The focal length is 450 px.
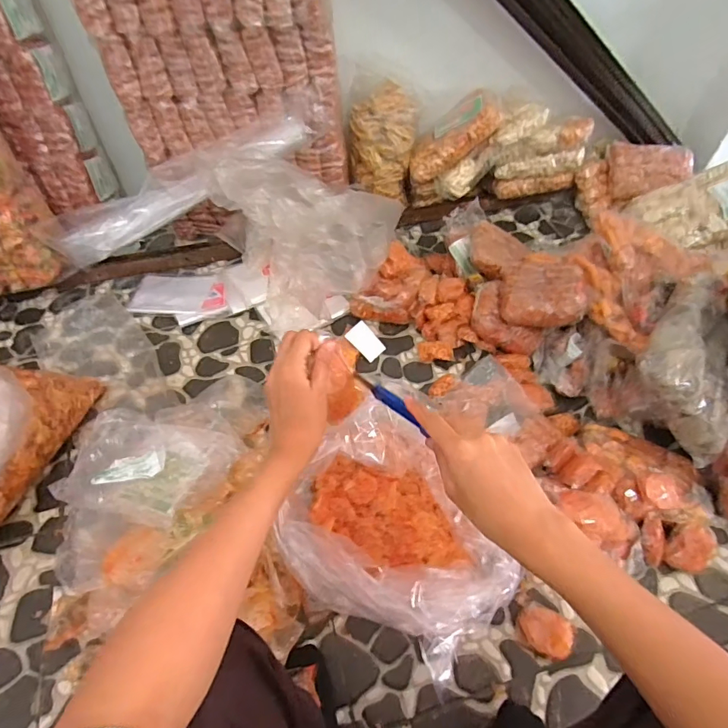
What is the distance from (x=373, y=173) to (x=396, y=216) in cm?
24.9

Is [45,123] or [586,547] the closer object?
[586,547]

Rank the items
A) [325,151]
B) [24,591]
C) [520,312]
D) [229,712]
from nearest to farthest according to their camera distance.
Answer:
[229,712] < [24,591] < [520,312] < [325,151]

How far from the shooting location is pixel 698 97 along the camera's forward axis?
3.678 ft

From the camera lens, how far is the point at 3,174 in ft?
2.725

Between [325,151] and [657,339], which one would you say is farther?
[325,151]

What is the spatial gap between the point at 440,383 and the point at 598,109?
0.817 m

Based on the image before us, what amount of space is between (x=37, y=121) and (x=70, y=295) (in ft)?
1.150

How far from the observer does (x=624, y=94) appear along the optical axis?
3.506 ft

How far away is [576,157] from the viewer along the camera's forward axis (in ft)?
3.618

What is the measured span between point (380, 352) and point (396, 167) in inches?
19.15

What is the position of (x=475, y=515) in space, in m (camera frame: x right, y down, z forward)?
(0.082, 0.112, 0.331)

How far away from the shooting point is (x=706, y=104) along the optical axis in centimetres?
111.0

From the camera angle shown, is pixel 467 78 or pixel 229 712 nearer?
pixel 229 712

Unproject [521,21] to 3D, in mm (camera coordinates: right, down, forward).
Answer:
(348, -759, 997)

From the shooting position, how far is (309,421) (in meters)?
0.391

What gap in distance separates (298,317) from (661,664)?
0.805 m

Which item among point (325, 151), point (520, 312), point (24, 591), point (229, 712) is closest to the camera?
point (229, 712)

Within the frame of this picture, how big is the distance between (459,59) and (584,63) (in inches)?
11.26

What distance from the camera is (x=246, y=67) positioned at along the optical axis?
872 millimetres

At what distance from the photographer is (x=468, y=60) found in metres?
1.062

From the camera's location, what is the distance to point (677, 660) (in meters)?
0.259

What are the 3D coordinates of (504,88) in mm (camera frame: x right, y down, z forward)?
(345, -677, 1103)
